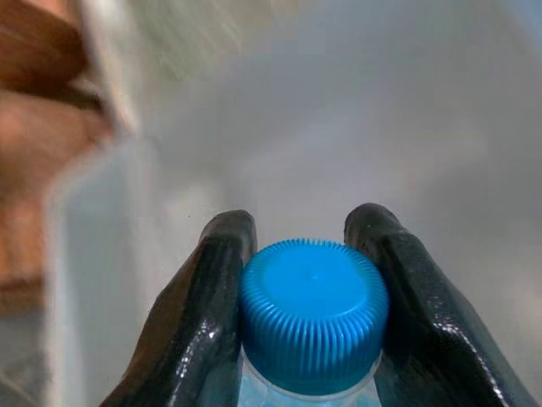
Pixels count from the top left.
Between the spot at pixel <428, 322> and the spot at pixel <355, 236>, the lens is nearest to the spot at pixel <428, 322>.
Between the spot at pixel <274, 248> and the spot at pixel <203, 341>, the lens is nearest to the spot at pixel <203, 341>.
The direct distance between the spot at pixel <203, 341> and the spot at pixel <326, 299> works out to 1 inch.
